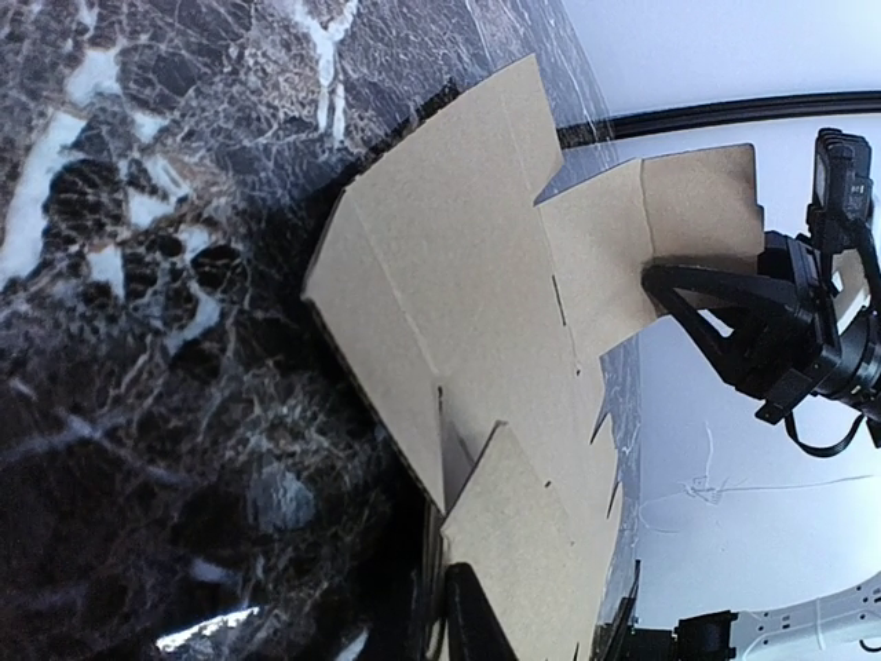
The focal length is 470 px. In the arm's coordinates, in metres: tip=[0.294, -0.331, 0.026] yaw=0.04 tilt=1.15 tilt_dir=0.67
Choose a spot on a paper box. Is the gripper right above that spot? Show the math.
Paper box: at (472, 302)
Spot straight below the gripper: (380, 570)
Error right in the picture ≈ 0.048 m
Error up in the picture ≈ 0.071 m
Picture right, in the arm's axes = (cos(yaw), sin(yaw)) = (cos(0.04), sin(0.04)) = (0.999, 0.040)
Picture up, in the arm's axes = (-sin(yaw), cos(yaw)) = (-0.040, 0.999)
Move = error right × picture right + error up × picture up = 0.048 × (0.999, 0.040) + 0.071 × (-0.040, 0.999) = (0.045, 0.073) m
Goal = tip + move = (0.294, -0.331) + (0.045, 0.073) = (0.339, -0.258) m
Length of the move = √(0.045² + 0.073²) = 0.086 m
Lined up (within 0.02 m)? 0.086 ≥ 0.02, so no
